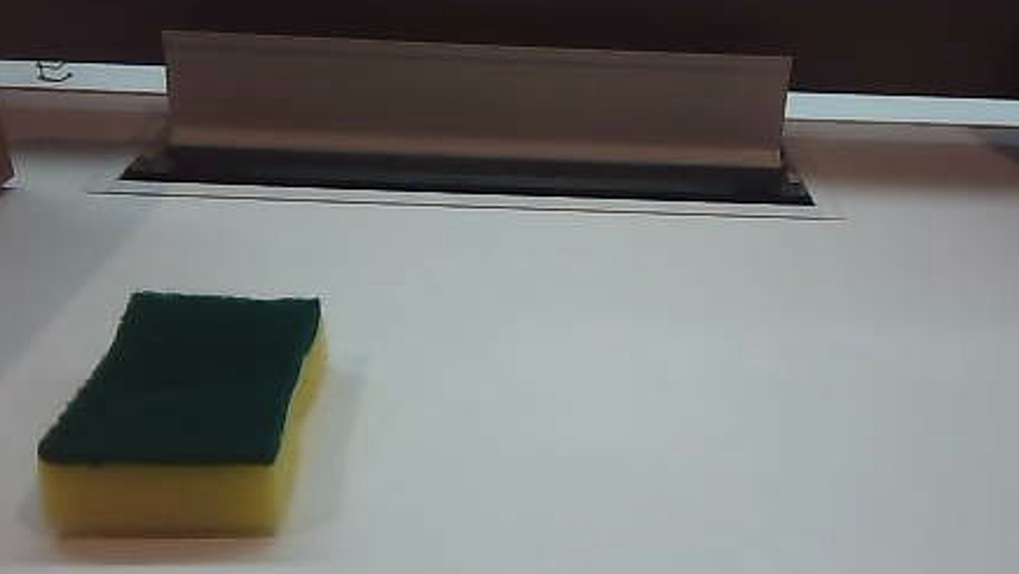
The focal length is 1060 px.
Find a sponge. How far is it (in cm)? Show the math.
Location: (172, 446)
Edge pixels: (63, 410), (297, 422)
Apparent span = √((297 − 63)² + (422 − 410)²) = 234 px
Physical span ≈ 7.2 cm
Depth = focal length × physical span ÷ apparent span = 1060 × 7.2 ÷ 234 = 32.6 cm
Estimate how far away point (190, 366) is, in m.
0.363
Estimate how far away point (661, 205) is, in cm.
57.5
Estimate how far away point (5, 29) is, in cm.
65.5
